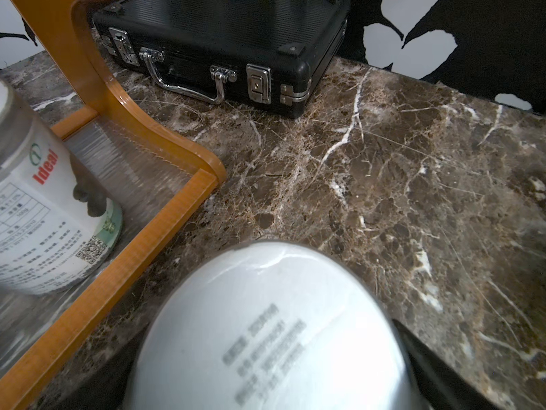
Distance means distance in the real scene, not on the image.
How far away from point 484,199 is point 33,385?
0.359 meters

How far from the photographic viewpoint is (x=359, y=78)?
321 millimetres

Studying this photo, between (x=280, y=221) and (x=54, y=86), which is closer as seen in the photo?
(x=280, y=221)

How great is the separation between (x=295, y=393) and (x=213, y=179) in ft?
0.540

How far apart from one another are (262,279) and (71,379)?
0.540ft

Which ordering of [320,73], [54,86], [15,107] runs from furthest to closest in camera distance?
[54,86] → [320,73] → [15,107]

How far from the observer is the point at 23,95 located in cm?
30.5

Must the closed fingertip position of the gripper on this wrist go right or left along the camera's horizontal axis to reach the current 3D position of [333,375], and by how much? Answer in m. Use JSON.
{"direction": "right", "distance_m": 0.017}

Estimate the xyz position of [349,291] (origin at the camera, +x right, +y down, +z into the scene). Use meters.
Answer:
(0.026, 0.027, 0.078)

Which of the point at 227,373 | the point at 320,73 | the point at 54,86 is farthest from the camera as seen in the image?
the point at 54,86

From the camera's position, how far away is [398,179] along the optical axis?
0.231 metres

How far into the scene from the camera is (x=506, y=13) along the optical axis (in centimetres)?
28.9

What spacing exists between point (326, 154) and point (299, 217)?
3.16 inches

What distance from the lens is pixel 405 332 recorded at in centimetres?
8.4

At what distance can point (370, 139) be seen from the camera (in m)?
0.260

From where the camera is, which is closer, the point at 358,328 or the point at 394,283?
the point at 358,328

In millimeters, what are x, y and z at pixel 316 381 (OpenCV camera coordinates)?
(12, 46, 66)

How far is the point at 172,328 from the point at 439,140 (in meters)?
0.306

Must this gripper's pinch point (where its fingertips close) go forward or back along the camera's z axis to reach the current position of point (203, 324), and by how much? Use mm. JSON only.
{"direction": "back", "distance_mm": 24}

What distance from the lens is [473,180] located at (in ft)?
0.751

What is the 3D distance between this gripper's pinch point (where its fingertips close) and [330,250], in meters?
0.109

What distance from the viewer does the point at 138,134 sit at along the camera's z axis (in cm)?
23.2

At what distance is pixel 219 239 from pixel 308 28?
0.252m

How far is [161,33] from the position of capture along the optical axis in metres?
0.267

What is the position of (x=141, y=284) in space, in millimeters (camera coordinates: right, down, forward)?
(-101, 57, 179)

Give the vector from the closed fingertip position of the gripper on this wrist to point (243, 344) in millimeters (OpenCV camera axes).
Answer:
(-9, -9, -27)

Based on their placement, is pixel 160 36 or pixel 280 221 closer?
pixel 280 221
